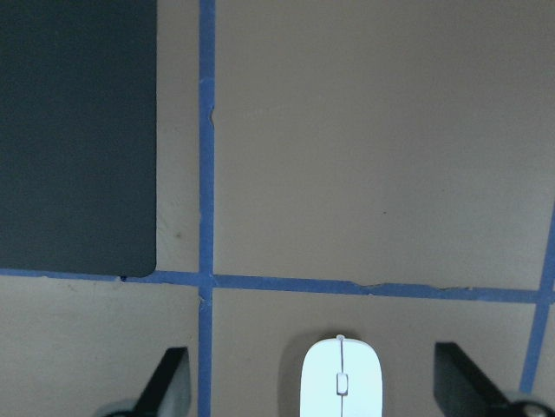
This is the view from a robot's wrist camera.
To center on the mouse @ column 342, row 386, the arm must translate right.
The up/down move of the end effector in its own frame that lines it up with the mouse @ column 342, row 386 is 3 in down.
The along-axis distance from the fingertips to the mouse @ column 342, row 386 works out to 4 in.
